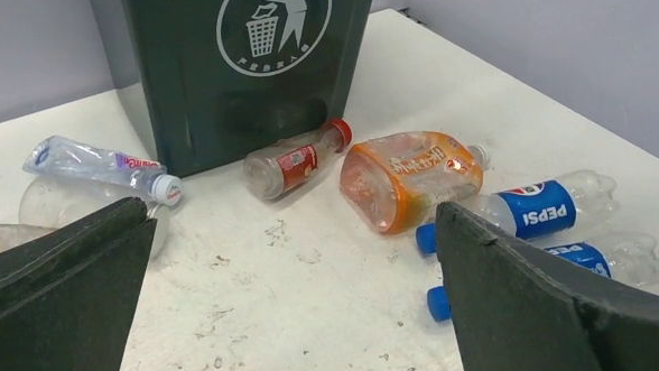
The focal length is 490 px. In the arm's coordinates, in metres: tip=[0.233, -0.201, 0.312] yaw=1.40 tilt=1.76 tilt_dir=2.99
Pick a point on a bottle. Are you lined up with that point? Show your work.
Bottle: at (280, 165)
Where the gripper would land if it went straight down: below the picture
Gap right in the picture ~ -0.008 m
Gap up in the picture ~ 0.292 m
Picture right, in the arm's axes = (cos(yaw), sin(yaw)) = (cos(1.40), sin(1.40)) = (0.170, 0.985)
Picture up, in the arm's axes = (-sin(yaw), cos(yaw)) = (-0.985, 0.170)
Move = gap right * picture right + gap up * picture up = -0.008 * (0.170, 0.985) + 0.292 * (-0.985, 0.170) = (-0.289, 0.042) m
New position = tip + move = (0.233, -0.201) + (-0.289, 0.042) = (-0.056, -0.159) m
Distance to move = sqrt((-0.289)**2 + 0.042**2) = 0.292 m
Lined up (within 0.02 m)? 0.292 >= 0.02, so no
